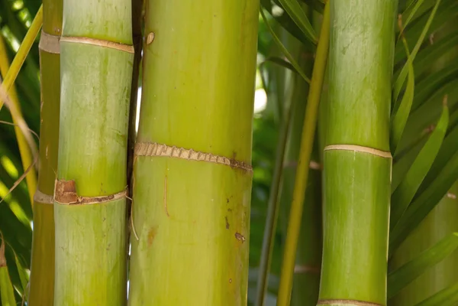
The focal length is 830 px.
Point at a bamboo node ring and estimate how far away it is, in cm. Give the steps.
Pixel: (186, 154)
Endpoints: (136, 147), (250, 165)
Span in the image = √((250 - 136)² + (165 - 147)²) = 115 px
Actual span ≈ 10.0 cm
Depth = focal length · actual span / span in the image = 830 · 10.0 / 115 = 72.2 cm
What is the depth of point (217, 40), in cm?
71.8
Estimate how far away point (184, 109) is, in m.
0.71
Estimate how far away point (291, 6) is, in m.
0.82
